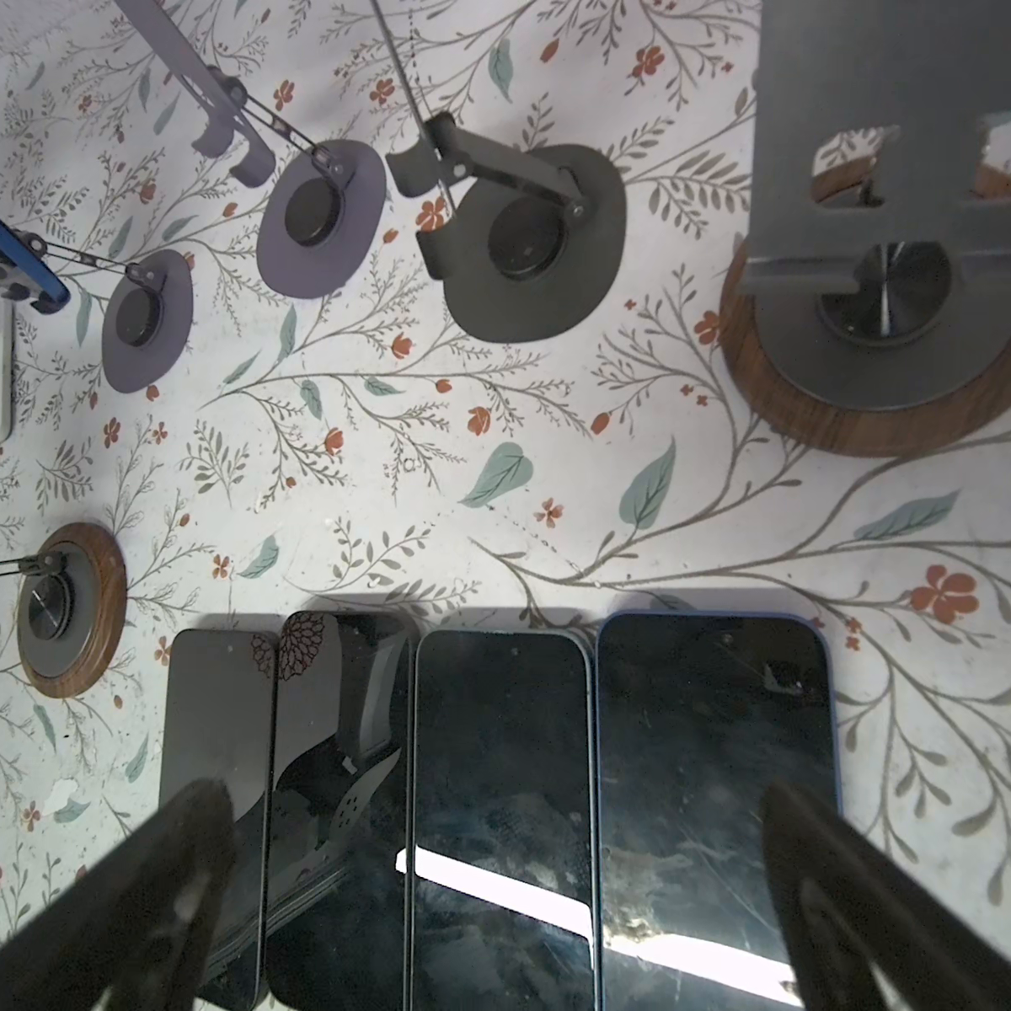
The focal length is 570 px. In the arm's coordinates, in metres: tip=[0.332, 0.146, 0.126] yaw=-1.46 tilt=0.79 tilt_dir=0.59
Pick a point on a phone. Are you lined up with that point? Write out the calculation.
Phone: at (495, 861)
Going straight down, the gripper lands at: (634, 725)
Offset right in the image ≈ -0.053 m
Offset up in the image ≈ -0.047 m
Image right, in the arm's axes = (cos(yaw), sin(yaw)) = (cos(-1.46), sin(-1.46)) = (0.111, -0.994)
Image up, in the arm's axes = (-sin(yaw), cos(yaw)) = (0.994, 0.111)
Move = offset right × image right + offset up × image up = -0.053 × (0.111, -0.994) + (-0.047) × (0.994, 0.111) = (-0.053, 0.047) m
New position = tip + move = (0.332, 0.146) + (-0.053, 0.047) = (0.279, 0.193) m
Length of the move = √((-0.053)² + 0.047²) = 0.071 m
Lined up (within 0.02 m)? 0.071 ≥ 0.02, so no
